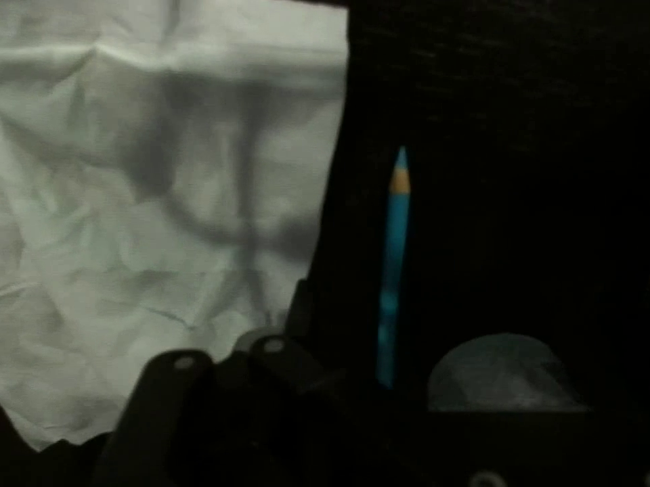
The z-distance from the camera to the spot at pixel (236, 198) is 17 centimetres.
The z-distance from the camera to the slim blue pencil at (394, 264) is 18 centimetres.
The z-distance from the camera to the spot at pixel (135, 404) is 10 centimetres.
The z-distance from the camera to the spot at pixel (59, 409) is 22 centimetres.
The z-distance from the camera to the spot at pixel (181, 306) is 18 centimetres.
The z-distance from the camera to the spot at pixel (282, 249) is 17 centimetres.
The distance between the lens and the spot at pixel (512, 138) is 16 centimetres.
